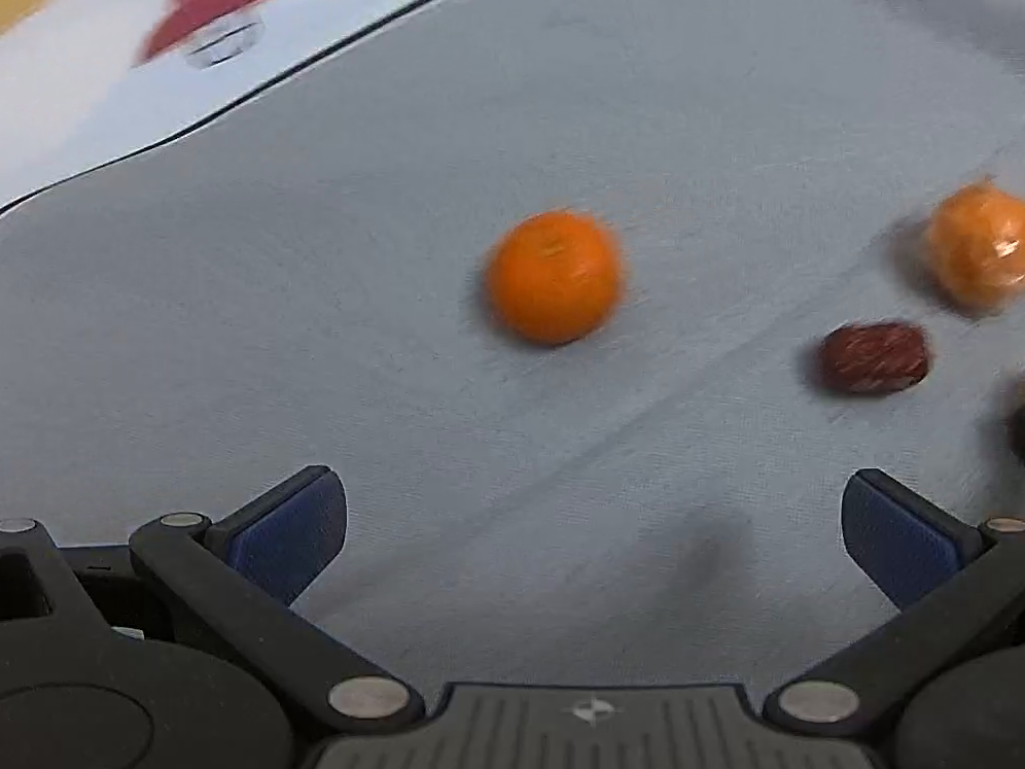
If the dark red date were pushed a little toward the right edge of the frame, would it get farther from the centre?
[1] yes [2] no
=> 1
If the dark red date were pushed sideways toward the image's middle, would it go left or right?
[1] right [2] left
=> 2
